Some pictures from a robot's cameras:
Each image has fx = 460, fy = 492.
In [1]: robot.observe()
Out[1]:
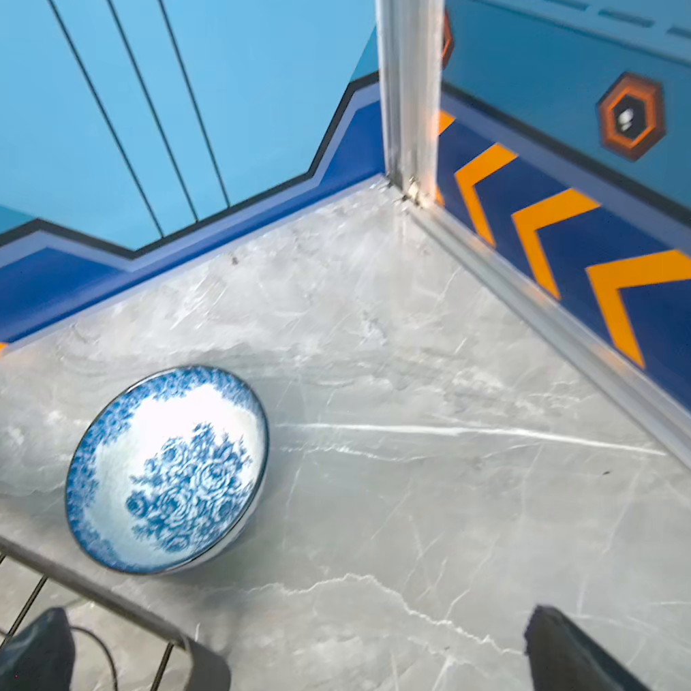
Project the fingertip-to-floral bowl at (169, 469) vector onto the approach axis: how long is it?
183mm
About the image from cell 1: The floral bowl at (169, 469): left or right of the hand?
left
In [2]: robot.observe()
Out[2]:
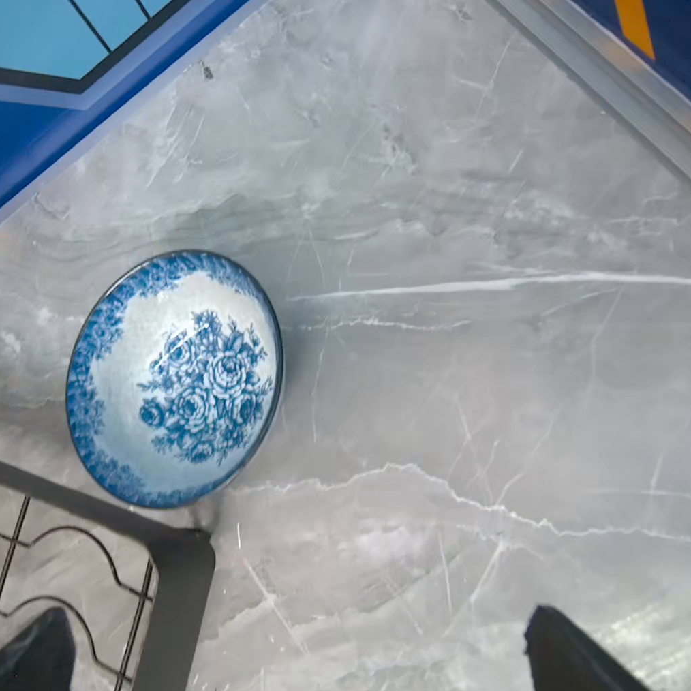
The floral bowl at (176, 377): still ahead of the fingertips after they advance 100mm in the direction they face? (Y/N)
Y
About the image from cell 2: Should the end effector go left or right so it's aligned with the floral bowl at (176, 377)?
left
